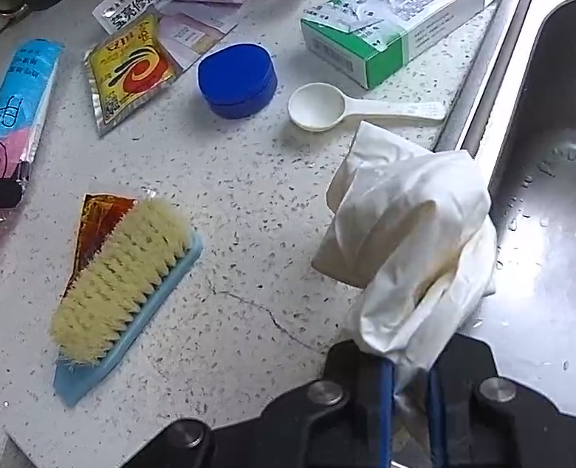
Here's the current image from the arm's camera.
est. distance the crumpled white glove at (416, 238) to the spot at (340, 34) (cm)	17.4
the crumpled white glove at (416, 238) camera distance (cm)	9.6
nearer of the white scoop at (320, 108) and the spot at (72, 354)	spot at (72, 354)
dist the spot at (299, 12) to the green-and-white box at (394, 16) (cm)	8.3
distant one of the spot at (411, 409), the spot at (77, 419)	spot at (77, 419)
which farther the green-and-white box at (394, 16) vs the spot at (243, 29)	spot at (243, 29)
